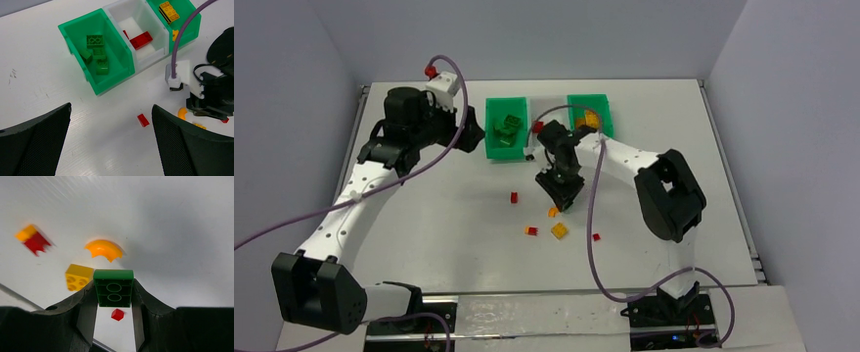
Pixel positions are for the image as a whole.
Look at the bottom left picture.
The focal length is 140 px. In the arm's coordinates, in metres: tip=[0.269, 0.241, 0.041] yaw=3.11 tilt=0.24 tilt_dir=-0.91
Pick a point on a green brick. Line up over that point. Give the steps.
Green brick: at (113, 292)
Going straight down, the gripper lands at: (114, 281)
Gap right in the picture ≈ 0.002 m
Gap up in the picture ≈ 0.005 m, ignoring height (the point only appears below the landing spot because of the viewpoint)
Picture right, in the arm's axes = (cos(yaw), sin(yaw)) = (cos(3.11), sin(3.11)) = (-1.000, 0.032)
Picture up, in the arm's axes = (-sin(yaw), cos(yaw)) = (-0.032, -1.000)
Move = gap right × picture right + gap up × picture up = 0.002 × (-1.000, 0.032) + 0.005 × (-0.032, -1.000) = (-0.002, -0.005) m
Target = tip + move = (0.269, 0.241) + (-0.002, -0.005) = (0.267, 0.236) m
Length of the move = √((-0.002)² + (-0.005)²) = 0.005 m
Already lined up (within 0.02 m)? 0.005 < 0.02, so yes
